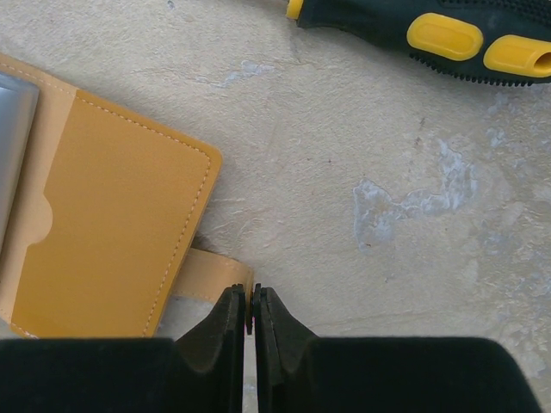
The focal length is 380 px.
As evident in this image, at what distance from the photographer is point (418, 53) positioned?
5.26 inches

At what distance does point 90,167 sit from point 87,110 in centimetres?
2.0

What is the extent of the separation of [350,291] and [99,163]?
122 mm

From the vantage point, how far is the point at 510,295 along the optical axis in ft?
0.616

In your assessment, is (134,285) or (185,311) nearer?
(134,285)

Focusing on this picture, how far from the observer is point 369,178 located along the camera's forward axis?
162mm

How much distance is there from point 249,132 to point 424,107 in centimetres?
7.3

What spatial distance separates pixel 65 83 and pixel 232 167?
6.8 centimetres

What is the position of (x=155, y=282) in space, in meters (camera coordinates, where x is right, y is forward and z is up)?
(-0.045, 0.136, -0.028)

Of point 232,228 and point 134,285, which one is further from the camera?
point 232,228

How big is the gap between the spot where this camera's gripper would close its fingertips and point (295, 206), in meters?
0.037

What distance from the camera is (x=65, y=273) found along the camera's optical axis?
13.9 centimetres

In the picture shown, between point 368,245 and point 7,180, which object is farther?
point 368,245

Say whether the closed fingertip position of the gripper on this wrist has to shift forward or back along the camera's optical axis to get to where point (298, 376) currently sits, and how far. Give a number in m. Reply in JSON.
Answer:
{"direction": "back", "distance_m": 0.104}

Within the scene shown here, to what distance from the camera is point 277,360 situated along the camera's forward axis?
0.073 meters

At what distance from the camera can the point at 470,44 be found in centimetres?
12.5

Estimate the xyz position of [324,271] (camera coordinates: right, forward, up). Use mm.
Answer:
(22, 173, -30)

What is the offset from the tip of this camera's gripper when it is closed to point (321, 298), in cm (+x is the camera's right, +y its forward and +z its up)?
(3.1, 2.9, -1.5)

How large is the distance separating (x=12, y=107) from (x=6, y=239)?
54 millimetres

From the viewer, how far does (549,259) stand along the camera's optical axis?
0.605 feet

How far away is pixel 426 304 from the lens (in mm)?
184

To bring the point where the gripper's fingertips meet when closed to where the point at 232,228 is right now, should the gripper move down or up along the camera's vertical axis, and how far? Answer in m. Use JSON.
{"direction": "up", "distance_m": 0.019}

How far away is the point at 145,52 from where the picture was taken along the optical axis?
0.138 meters

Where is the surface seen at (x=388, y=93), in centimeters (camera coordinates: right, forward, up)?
(4.5, 15.3, 4.5)

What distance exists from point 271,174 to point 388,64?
6.3cm
